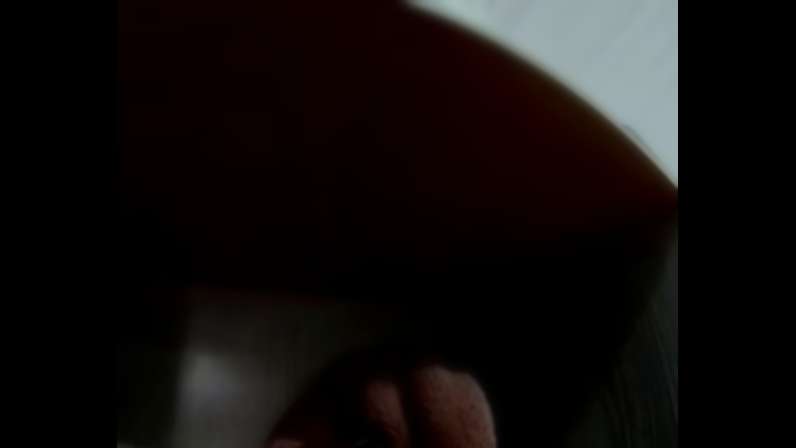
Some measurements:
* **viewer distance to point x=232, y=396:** 3.7 inches
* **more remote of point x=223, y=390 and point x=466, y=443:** point x=223, y=390
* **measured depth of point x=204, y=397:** 3.5 inches
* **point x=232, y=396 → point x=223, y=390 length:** 0.2 inches
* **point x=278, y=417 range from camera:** 3.7 inches
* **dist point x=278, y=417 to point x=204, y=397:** 1.5 inches
